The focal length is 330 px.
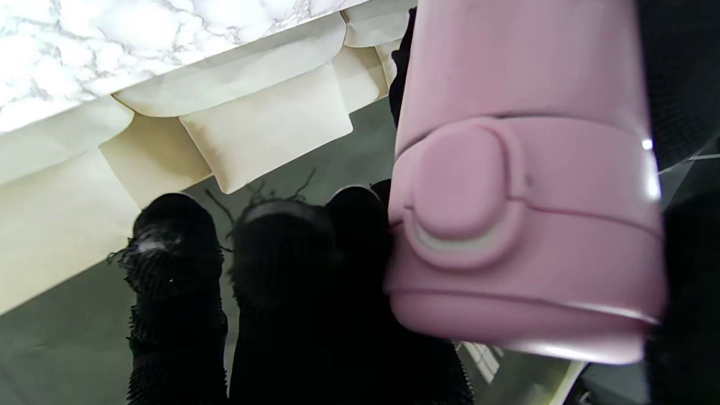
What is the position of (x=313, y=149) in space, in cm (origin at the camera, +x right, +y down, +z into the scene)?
(-9.5, -10.8, 67.2)

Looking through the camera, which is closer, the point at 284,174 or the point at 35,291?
the point at 35,291

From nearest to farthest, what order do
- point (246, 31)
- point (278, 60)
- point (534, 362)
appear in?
point (246, 31) → point (278, 60) → point (534, 362)

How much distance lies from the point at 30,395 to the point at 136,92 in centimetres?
42.8

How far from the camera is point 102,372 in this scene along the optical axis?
1.402 ft

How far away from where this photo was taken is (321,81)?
0.667 meters

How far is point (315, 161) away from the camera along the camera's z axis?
672 mm

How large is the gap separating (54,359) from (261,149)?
16.67 inches

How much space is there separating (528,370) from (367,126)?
72.1cm

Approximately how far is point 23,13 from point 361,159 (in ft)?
1.906

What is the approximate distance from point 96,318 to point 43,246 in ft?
0.387

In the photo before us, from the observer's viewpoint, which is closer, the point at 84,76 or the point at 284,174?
the point at 84,76

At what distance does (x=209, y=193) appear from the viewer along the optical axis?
0.549 m

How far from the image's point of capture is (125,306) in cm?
45.5

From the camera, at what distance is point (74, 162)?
1.456 ft

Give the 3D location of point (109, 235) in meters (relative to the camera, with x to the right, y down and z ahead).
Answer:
(-0.362, 0.047, 0.456)

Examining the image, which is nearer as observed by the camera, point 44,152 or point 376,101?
point 44,152

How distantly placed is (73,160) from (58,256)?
0.440 feet

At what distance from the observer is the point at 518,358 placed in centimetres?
82.4

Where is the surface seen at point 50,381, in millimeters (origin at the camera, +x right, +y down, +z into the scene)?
(-398, 230, 396)

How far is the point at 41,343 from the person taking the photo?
0.398m

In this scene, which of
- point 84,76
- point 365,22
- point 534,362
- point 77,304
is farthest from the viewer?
point 534,362

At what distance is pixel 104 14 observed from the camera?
239 mm
